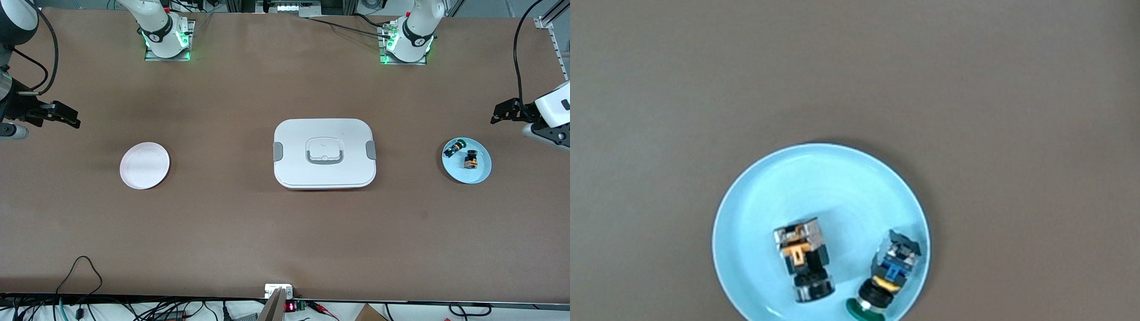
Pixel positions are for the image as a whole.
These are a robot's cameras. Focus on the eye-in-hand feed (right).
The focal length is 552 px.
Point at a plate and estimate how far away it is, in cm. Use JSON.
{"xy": [749, 266], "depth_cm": 48.9}
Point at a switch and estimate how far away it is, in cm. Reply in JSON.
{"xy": [804, 259], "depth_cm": 45.3}
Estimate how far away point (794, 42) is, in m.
0.448
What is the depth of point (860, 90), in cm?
46.1
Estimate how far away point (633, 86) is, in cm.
44.7
